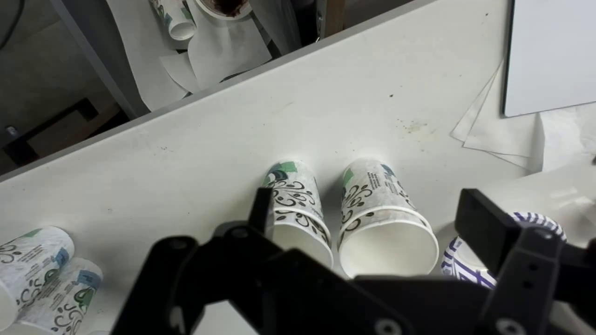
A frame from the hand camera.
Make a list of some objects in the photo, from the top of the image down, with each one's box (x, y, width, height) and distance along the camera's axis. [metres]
1. white paper sheet: [107, 0, 80, 111], 0.773 m
2. white paper sheet: [188, 0, 83, 89], 0.825 m
3. white paper sheet: [249, 0, 53, 55], 0.664 m
4. white rectangular board: [503, 0, 93, 117], 0.331 m
5. white paper sheet: [160, 53, 41, 41], 0.832 m
6. white paper sheet: [464, 65, 74, 92], 0.381 m
7. white paper sheet: [450, 74, 78, 95], 0.382 m
8. white paper sheet: [540, 103, 56, 68], 0.378 m
9. white paper cup: [338, 159, 101, 118], 0.297 m
10. white paper cup: [264, 161, 69, 107], 0.288 m
11. blue patterned paper bowl: [440, 212, 127, 76], 0.474 m
12. white paper cup: [0, 227, 74, 103], 0.404 m
13. white paper cup: [3, 258, 99, 77], 0.429 m

